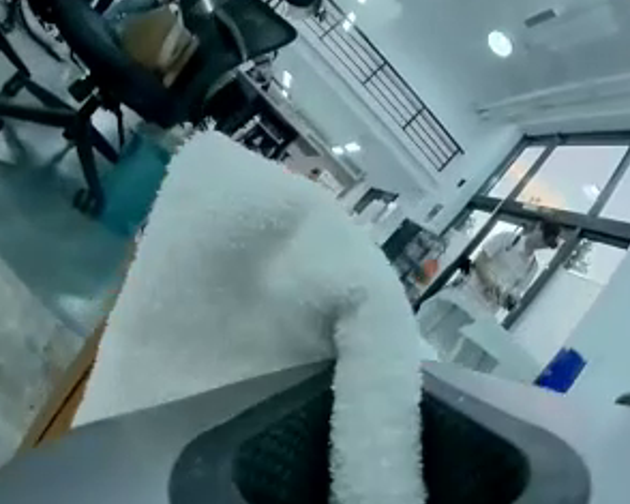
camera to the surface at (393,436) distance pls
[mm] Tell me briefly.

I'd say 81 mm.

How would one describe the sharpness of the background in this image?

The background is somewhat blurry and lacks fine detail.

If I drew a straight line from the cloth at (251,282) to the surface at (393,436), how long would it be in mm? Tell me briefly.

Looks like 62 mm.

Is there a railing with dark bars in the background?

Yes, a railing with dark bars is visible in the upper part of the photo.

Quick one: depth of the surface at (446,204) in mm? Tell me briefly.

5984 mm, roughly.

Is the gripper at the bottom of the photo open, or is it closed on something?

The gripper appears to be closed on part of a white, fluffy cloth.

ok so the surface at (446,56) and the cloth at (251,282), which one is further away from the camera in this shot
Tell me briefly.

I'd go with the surface at (446,56).

